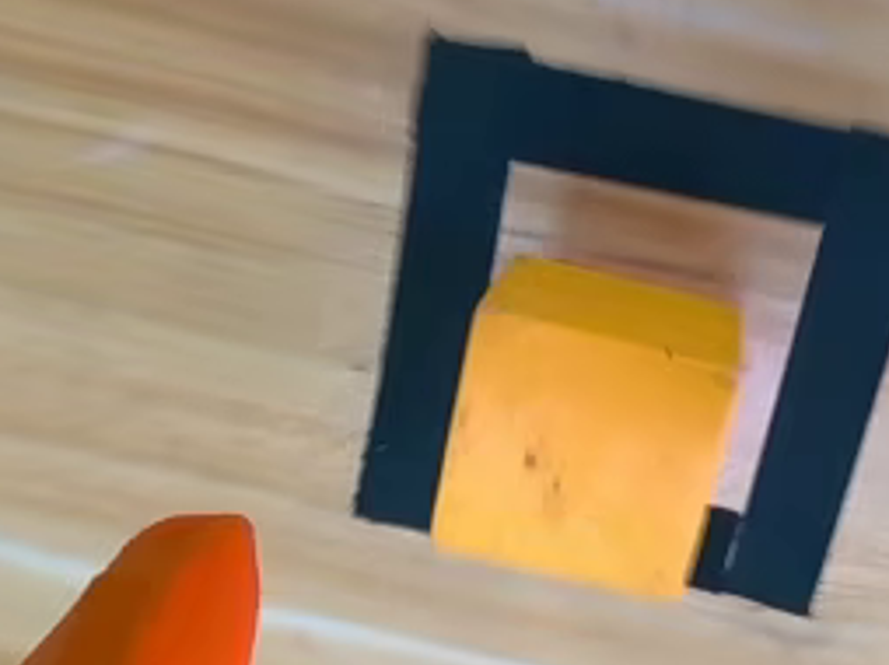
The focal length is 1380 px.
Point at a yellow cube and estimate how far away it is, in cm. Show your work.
Pixel: (603, 376)
Endpoints: (460, 397), (723, 456)
Apparent size = √((723 − 460)² + (456 − 397)²) = 270 px
Actual size ≈ 4.0 cm
Distance from the camera = focal length × actual size / apparent size = 1380 × 4.0 / 270 = 20.4 cm
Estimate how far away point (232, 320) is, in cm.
28.7
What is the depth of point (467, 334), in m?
0.28
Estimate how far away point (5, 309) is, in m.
0.29
